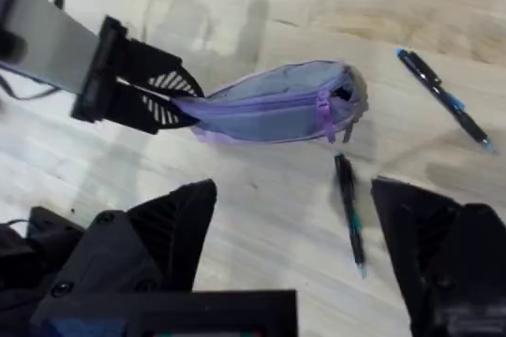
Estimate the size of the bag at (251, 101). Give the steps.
True span ≈ 21.2 cm
Opposite edges: (176, 103), (365, 100)
Apparent span = sqrt((365 - 176)^2 + (103 - 100)^2) = 189 px
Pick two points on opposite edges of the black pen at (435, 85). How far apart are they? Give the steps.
True span ≈ 14.2 cm
Opposite edges: (402, 49), (494, 149)
Apparent span = sqrt((494 - 402)^2 + (149 - 49)^2) = 136 px
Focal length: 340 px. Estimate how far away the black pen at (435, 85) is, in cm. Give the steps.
Distance = focal length * true span / apparent span = 340 * 14.2 / 136 = 35.5 cm
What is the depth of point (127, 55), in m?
0.341
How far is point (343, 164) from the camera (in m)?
0.401
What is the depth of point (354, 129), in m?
0.402
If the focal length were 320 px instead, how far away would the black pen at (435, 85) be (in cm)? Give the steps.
Distance = focal length * true span / apparent span = 320 * 14.2 / 136 = 33.4 cm
